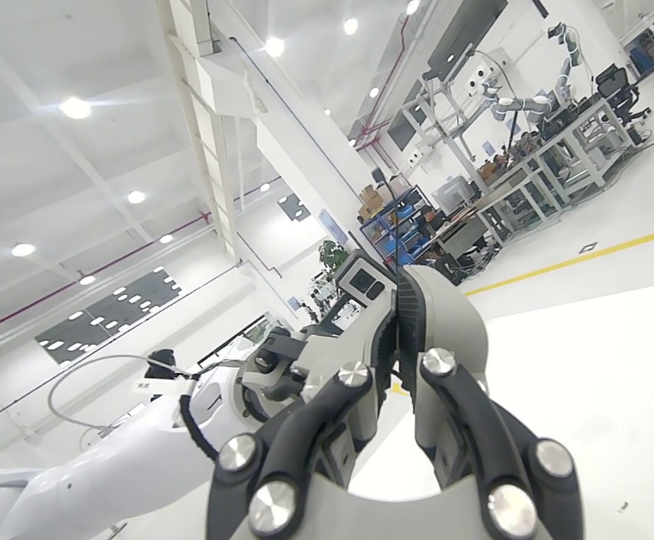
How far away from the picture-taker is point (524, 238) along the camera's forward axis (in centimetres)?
349.9

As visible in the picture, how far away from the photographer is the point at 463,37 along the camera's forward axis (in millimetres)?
6139

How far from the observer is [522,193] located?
3399 millimetres

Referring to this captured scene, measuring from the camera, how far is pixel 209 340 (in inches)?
281.40

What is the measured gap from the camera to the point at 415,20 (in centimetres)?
630.8

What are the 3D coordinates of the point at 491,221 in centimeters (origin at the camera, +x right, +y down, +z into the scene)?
(224.9, -67.1, 395.2)

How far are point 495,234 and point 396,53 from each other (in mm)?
5051

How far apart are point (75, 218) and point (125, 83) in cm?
253.9

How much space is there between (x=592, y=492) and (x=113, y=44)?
19.987 ft

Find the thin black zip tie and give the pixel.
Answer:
(398, 237)

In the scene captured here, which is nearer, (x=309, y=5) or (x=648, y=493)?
(x=648, y=493)

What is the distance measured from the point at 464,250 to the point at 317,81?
4772 millimetres

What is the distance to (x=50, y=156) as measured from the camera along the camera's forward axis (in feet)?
17.49

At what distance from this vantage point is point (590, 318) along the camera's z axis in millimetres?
471

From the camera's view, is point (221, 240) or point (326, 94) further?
point (221, 240)

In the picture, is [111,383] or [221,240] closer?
[111,383]

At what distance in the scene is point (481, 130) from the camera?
5036mm

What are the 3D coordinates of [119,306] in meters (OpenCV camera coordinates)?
(-4.003, 0.775, 7.349)
